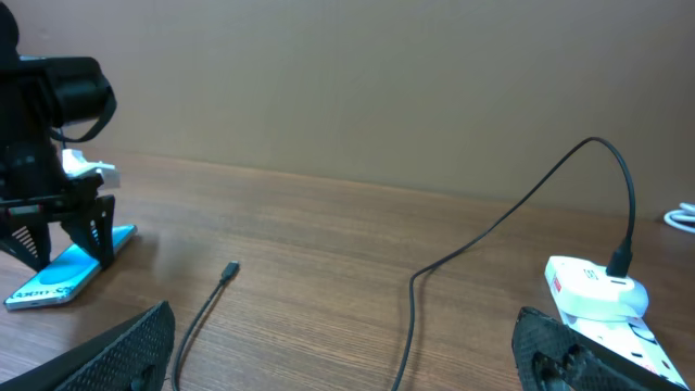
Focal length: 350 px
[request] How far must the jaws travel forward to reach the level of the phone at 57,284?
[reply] Approximately 21.8cm
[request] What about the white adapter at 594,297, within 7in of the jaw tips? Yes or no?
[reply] No
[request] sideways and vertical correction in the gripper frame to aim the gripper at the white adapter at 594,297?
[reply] Right: 21.8cm and down: 13.7cm
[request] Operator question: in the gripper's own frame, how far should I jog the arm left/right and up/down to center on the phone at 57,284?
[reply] Left: 30.1cm and down: 16.5cm
